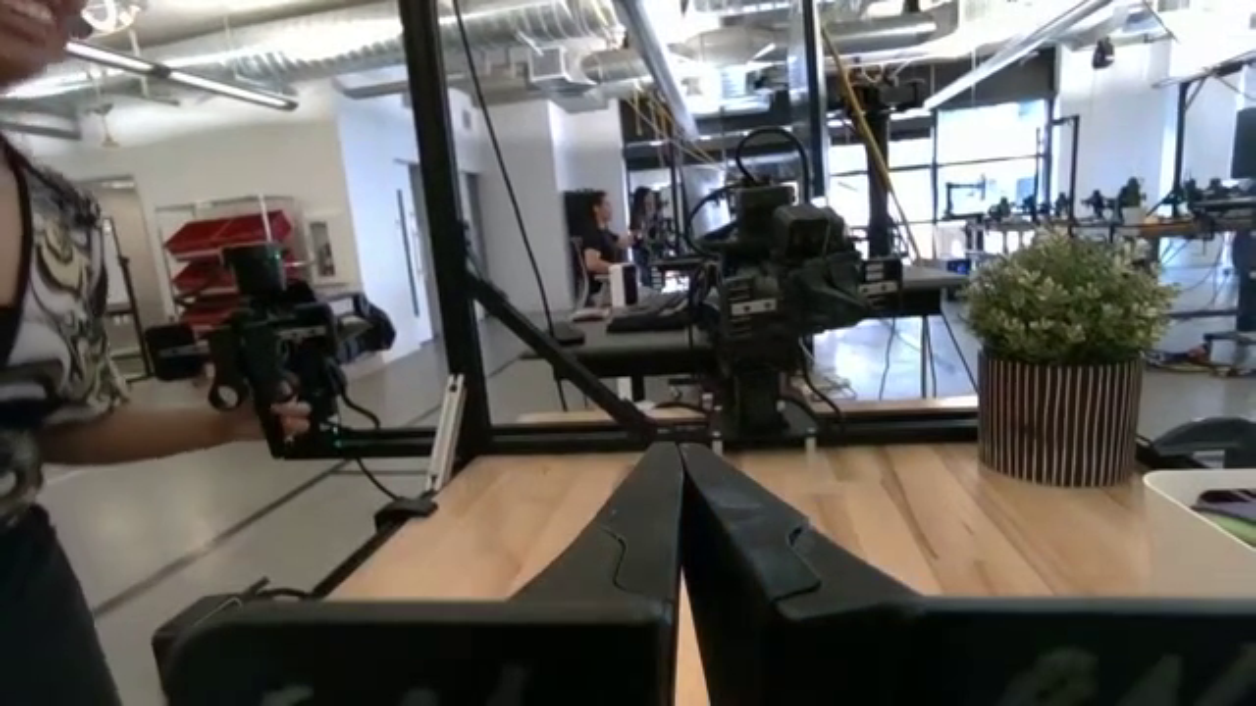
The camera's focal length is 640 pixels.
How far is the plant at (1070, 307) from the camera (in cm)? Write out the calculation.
Actual size ≈ 11.8 cm
Opposite edges: (1070, 238), (1070, 363)
Size in the image = 363 - 238 = 125 px
Distance from the camera = focal length * actual size / size in the image = 640 * 11.8 / 125 = 60.4 cm
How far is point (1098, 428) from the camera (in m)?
0.570
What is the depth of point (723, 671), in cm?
7.7
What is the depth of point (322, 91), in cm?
482.5
